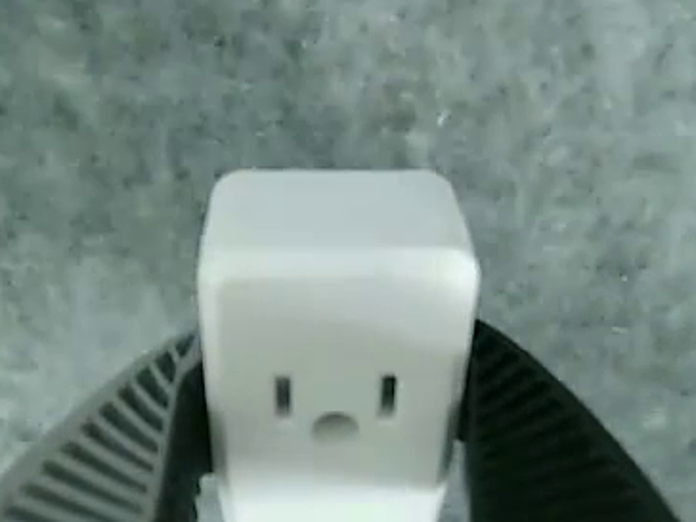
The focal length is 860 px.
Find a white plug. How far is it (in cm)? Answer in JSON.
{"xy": [337, 274], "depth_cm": 9.8}
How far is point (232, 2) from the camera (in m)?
0.129
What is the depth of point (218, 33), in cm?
13.1
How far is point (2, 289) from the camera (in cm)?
14.7
